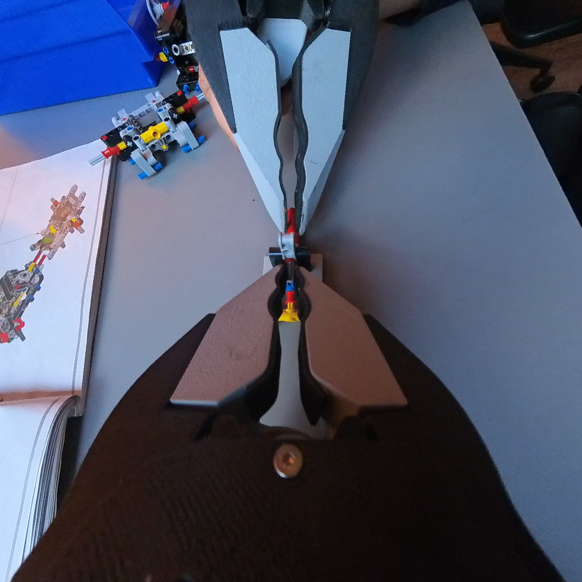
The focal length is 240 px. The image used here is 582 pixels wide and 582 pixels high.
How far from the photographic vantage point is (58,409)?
0.514 ft

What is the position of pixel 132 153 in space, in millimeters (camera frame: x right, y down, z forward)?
(-143, -124, 221)

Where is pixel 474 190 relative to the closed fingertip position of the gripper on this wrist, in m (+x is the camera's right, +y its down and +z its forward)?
(0.126, -0.054, 0.015)

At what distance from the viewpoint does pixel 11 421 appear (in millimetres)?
158

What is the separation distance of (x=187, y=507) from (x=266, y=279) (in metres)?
0.09

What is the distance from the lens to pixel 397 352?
0.08 metres

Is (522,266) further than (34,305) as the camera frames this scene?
No

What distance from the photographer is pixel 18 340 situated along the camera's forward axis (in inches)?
7.71

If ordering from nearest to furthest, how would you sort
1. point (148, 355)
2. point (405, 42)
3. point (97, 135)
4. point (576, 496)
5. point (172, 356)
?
point (172, 356), point (576, 496), point (148, 355), point (405, 42), point (97, 135)

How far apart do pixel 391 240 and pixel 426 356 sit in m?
0.08

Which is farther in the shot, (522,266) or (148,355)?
(148,355)

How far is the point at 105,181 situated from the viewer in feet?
0.77

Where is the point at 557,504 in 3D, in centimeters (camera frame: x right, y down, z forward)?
(12.2, 9.7, 11.1)

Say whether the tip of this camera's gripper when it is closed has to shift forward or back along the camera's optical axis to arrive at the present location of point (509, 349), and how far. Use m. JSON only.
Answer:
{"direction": "back", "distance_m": 0.018}

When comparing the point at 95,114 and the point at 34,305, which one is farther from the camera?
the point at 95,114

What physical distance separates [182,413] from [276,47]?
0.18 m

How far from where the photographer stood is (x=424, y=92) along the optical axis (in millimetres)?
202

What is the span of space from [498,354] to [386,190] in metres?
0.13

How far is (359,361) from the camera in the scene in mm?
76

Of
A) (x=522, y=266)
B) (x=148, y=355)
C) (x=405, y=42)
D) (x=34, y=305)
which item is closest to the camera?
(x=522, y=266)

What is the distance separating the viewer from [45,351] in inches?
7.39

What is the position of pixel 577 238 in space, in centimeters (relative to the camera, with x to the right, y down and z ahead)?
(17.0, -3.1, 14.5)

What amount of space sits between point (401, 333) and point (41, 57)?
1.430 ft

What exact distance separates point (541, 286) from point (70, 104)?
50.5 centimetres

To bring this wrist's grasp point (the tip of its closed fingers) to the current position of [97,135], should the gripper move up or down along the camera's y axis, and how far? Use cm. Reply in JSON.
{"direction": "up", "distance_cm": 15.8}

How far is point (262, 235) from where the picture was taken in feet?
0.62

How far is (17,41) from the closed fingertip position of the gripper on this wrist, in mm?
368
